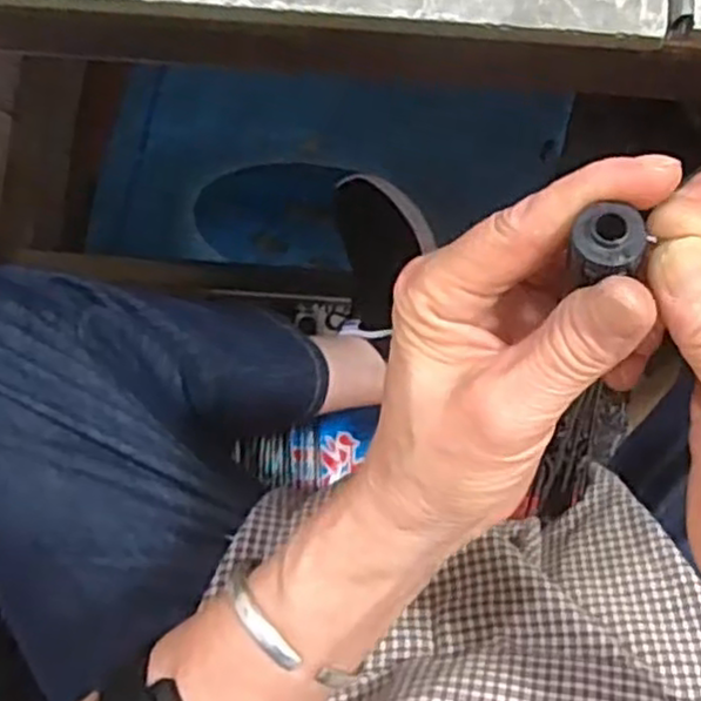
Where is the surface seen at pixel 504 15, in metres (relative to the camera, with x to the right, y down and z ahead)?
(0.058, -0.122, 0.295)

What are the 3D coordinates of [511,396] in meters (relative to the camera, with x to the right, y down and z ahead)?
(0.045, 0.013, 0.217)

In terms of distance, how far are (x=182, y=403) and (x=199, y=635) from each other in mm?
333

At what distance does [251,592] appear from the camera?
28.1cm

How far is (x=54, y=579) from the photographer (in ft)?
1.643

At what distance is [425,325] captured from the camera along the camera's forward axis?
0.238m

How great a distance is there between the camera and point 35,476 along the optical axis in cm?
50.9

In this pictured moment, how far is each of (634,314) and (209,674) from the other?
186 mm

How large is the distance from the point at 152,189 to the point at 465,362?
3.157 feet

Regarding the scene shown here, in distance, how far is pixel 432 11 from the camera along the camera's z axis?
30.1 centimetres

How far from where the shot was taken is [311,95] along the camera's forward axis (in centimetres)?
106.5

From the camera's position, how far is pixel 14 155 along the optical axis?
107.3 cm

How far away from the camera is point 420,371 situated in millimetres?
240

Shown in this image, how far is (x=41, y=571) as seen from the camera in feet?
1.652

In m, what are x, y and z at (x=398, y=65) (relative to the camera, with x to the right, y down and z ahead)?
(0.071, -0.358, 1.042)

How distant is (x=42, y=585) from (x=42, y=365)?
0.129m

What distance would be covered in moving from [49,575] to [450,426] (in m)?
0.347
